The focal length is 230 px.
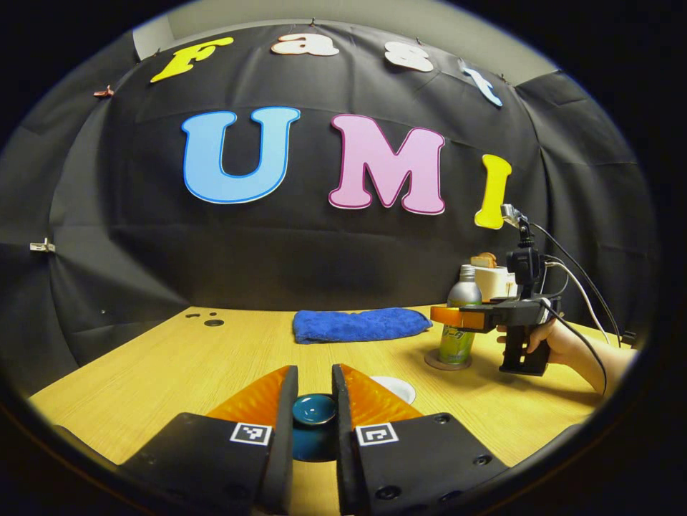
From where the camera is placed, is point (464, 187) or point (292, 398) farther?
point (464, 187)

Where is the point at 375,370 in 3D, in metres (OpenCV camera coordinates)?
(0.061, 0.225, 0.365)

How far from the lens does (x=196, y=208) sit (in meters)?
0.520

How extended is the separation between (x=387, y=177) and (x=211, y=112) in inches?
22.15

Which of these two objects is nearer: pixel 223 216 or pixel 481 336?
pixel 481 336

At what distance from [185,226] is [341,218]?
1.448ft

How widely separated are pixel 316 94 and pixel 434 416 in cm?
78.6

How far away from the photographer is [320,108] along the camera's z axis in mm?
541

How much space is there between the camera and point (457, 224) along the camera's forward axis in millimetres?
719

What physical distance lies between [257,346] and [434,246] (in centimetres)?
61.6

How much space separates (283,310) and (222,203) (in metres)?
0.402

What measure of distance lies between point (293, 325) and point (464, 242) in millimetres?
634

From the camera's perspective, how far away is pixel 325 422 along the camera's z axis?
86 millimetres

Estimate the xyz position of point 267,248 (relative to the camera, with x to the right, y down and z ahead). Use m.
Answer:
(-0.209, -0.031, 0.614)

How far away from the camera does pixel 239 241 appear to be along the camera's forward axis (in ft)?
1.931

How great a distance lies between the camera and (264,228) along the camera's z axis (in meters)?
0.595

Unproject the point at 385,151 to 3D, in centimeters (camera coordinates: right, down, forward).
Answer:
(13.0, -35.6, 61.4)

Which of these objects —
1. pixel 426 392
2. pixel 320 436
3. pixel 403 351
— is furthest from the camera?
pixel 403 351

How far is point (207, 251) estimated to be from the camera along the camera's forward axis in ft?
1.881

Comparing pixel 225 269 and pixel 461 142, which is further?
pixel 461 142

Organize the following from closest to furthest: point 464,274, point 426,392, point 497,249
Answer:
point 426,392, point 464,274, point 497,249

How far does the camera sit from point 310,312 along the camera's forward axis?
65.0 centimetres

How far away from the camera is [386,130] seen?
0.602 meters
